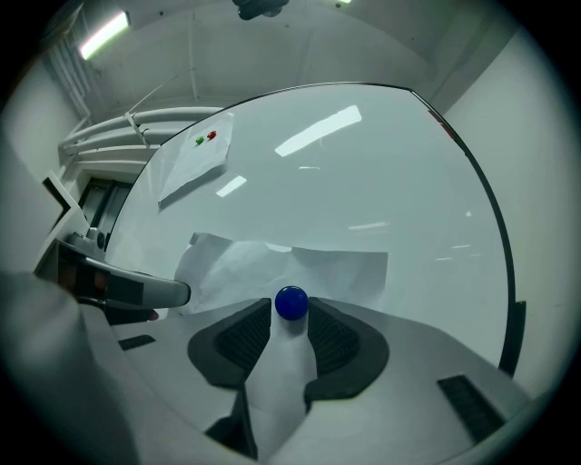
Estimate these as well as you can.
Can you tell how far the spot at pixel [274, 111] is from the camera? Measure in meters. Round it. about 0.27 metres
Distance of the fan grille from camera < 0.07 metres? can't see any fan grille
